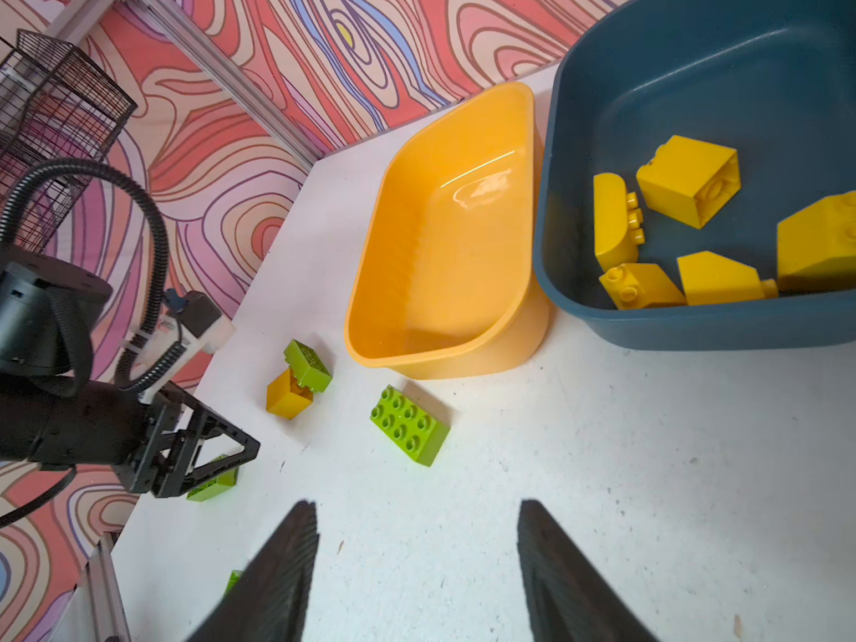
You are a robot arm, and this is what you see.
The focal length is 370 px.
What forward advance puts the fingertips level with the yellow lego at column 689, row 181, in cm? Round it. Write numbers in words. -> sixteen centimetres
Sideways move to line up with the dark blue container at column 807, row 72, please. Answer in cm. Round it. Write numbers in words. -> twenty-five centimetres to the right
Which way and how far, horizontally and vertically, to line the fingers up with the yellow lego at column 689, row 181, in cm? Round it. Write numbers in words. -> sixteen centimetres to the right; five centimetres up
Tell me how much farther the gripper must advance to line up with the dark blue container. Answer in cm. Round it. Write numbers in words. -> twenty-one centimetres
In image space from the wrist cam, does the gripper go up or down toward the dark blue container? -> up
